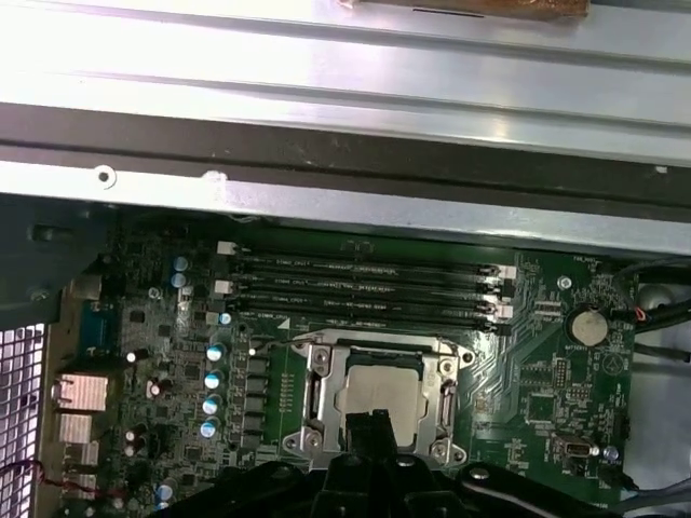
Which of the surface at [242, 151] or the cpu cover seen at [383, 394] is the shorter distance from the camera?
The surface at [242, 151]
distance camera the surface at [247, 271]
23.2cm
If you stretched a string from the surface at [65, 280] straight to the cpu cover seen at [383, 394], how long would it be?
16.1cm
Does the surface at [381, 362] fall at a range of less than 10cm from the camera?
No
